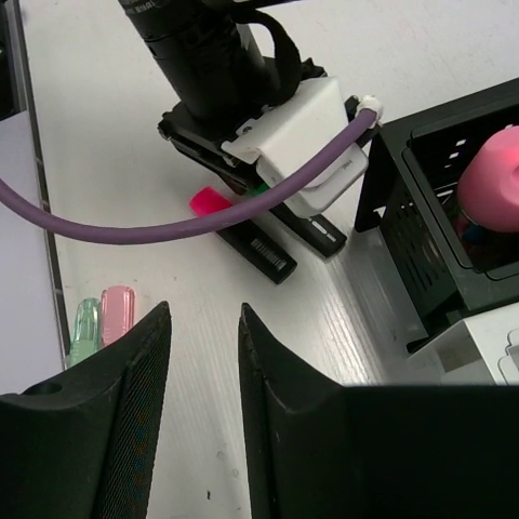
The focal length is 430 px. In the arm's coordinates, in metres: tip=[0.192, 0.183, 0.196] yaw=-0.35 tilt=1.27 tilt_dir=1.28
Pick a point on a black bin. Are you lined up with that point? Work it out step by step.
Black bin: pixel (416, 260)
Going straight down, the gripper lands at: (259, 376)
Offset right in the picture: about 0.104 m
Offset up in the picture: about 0.059 m
Picture right, in the arm's axes = (cos(yaw), sin(yaw)) = (cos(-0.35), sin(-0.35)) = (0.939, -0.343)
Picture up, in the arm's axes = (-sin(yaw), cos(yaw)) = (0.343, 0.939)
Move = offset right * picture right + offset up * picture up = 0.104 * (0.939, -0.343) + 0.059 * (0.343, 0.939) = (0.118, 0.020) m
Target = tip + move = (0.192, 0.183) + (0.118, 0.020) = (0.310, 0.203) m
Distance to move = sqrt(0.118^2 + 0.020^2) = 0.120 m
Lined up (within 0.02 m)? 0.120 >= 0.02, so no
